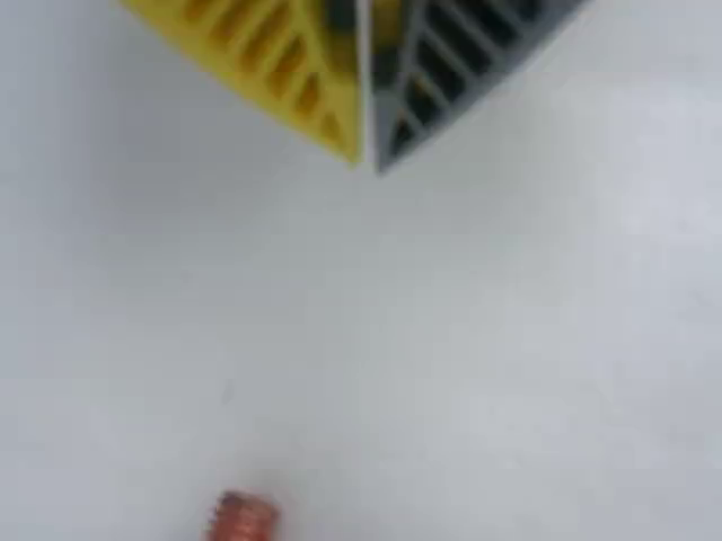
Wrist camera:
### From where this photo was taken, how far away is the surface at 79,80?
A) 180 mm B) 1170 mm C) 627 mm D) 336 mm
A) 180 mm

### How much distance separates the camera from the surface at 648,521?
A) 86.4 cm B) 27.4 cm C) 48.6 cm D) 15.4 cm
D) 15.4 cm

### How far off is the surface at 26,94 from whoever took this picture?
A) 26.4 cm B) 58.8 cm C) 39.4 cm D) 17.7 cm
D) 17.7 cm

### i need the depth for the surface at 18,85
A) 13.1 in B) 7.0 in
B) 7.0 in

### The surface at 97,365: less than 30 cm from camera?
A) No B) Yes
B) Yes

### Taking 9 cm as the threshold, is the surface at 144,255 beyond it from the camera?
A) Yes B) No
A) Yes

